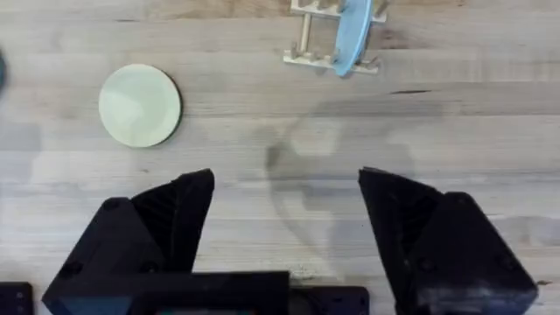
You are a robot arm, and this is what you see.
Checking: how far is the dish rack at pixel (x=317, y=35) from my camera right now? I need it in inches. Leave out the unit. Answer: 17.2
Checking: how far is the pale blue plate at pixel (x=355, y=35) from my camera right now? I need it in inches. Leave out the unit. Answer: 13.4
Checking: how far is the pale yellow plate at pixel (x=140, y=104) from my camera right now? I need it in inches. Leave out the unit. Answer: 17.8
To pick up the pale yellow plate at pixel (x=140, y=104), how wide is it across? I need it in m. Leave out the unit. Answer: 0.121
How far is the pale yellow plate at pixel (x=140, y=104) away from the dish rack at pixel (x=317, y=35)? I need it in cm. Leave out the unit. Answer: 26.5
